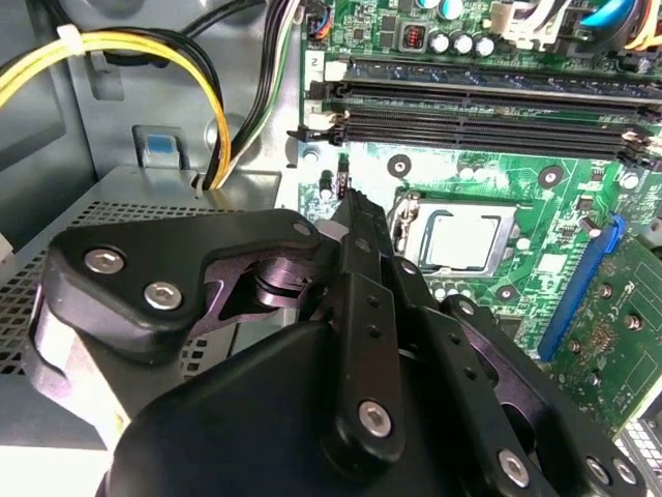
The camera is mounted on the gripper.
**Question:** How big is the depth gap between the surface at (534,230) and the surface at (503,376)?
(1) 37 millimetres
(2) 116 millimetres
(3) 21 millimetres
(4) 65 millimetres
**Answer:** (2)

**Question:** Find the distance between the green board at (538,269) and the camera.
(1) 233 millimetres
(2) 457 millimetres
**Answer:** (1)

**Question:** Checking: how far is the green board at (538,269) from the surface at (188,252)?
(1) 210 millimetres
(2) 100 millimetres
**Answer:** (1)

